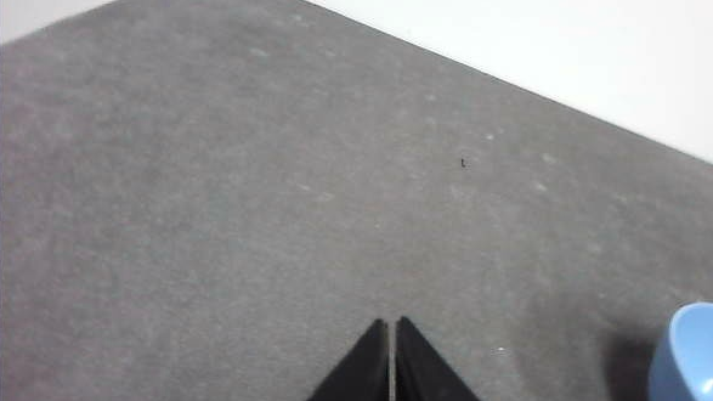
How far off is the blue bowl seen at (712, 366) from the hand's fingertips, in cm?
Answer:
28.1
